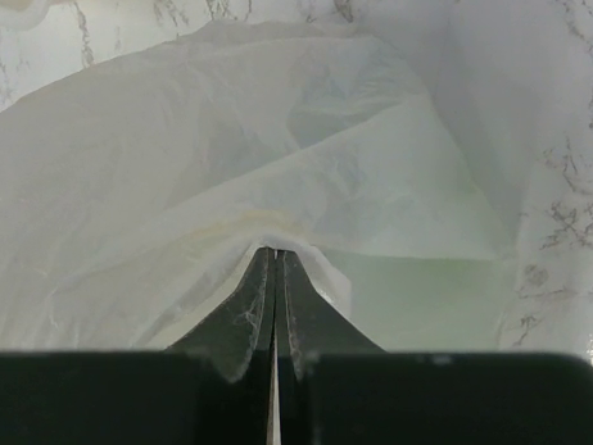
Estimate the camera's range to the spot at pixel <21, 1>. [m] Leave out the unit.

0.340

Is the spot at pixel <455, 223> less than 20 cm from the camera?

No

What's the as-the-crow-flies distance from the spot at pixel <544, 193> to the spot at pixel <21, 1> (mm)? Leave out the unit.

371

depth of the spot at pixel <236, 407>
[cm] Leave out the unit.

4.8

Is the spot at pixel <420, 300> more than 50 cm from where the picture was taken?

No

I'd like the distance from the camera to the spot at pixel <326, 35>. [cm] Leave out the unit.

32.9

